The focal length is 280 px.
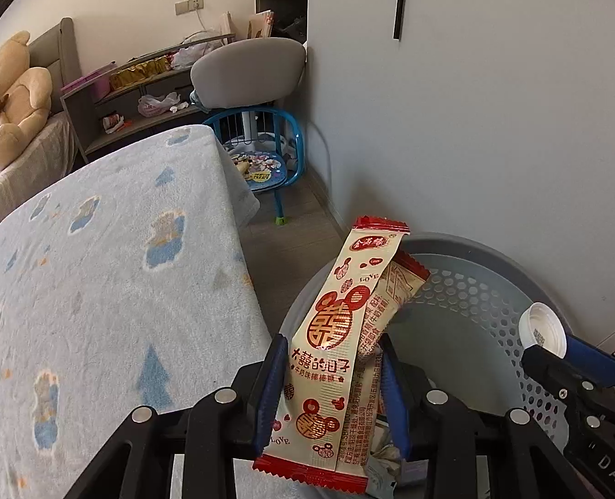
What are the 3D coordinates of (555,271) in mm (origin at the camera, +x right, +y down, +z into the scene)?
(281, 17, 229)

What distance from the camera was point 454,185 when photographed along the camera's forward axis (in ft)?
1.234

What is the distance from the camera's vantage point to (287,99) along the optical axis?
1.110 metres

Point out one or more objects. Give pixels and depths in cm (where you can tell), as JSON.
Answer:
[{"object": "lid", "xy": [542, 331], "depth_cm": 12.5}, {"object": "grey perforated trash basket", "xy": [480, 287], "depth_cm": 24.5}, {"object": "teddy bear", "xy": [8, 104]}, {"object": "pale blue patterned blanket", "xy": [100, 287], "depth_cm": 23.9}, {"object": "grey chair", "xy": [247, 72], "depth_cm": 71.2}]

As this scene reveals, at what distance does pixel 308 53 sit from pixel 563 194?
83.8 centimetres

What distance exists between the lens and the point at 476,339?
270 millimetres

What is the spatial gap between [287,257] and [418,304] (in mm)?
603

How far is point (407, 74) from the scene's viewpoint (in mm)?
391

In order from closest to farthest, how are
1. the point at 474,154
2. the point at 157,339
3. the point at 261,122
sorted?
1. the point at 157,339
2. the point at 474,154
3. the point at 261,122

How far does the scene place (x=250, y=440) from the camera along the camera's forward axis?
0.061 metres

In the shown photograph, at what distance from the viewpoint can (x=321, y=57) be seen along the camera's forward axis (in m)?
0.678

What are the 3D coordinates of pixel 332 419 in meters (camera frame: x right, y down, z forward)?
(0.008, 0.062, 0.090)

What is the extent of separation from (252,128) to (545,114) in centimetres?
100.5

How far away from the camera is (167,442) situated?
0.061 metres

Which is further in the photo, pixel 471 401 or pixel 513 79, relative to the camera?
pixel 471 401

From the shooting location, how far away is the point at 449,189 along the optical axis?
0.388 metres

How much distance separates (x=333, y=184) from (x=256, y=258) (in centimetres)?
33.4
